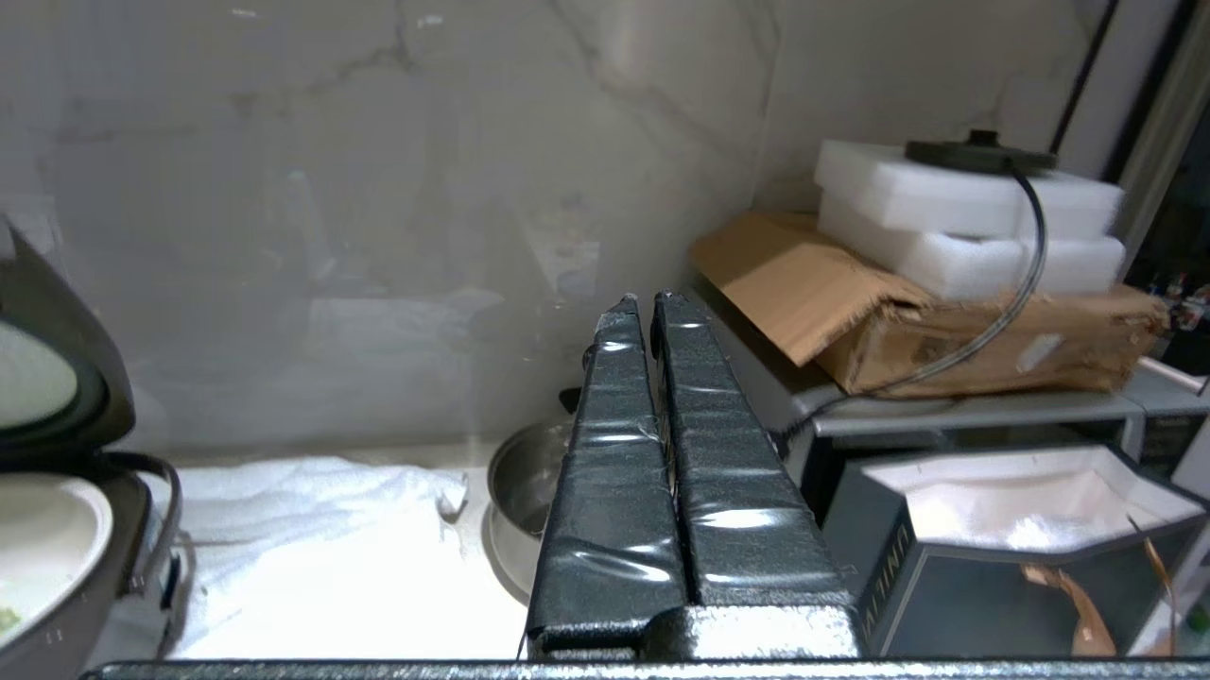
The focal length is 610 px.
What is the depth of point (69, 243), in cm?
63.6
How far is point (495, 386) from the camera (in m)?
0.830
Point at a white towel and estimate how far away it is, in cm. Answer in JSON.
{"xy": [317, 535], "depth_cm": 68.9}
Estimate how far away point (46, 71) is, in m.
0.571
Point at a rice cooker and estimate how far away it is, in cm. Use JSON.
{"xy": [90, 563], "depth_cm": 44.7}
